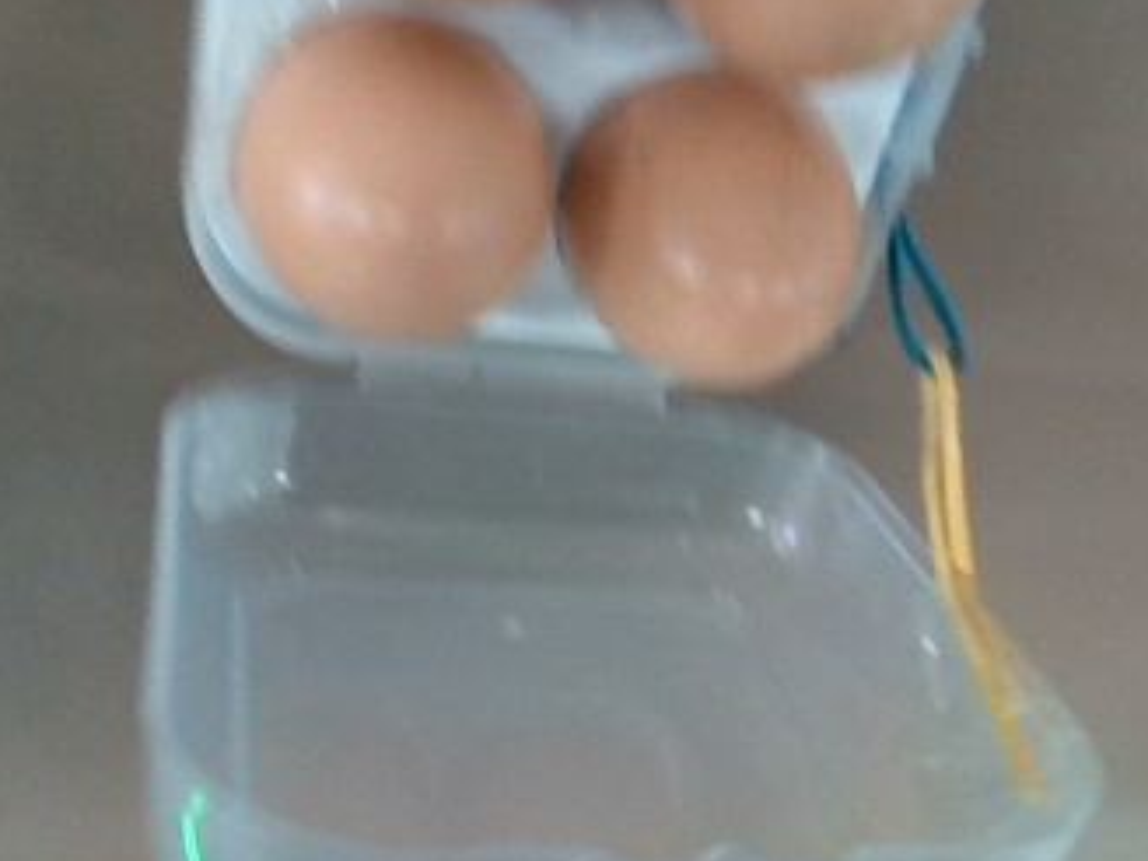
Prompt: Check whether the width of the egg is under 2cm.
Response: No

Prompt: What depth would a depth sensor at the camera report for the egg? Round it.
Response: 18cm

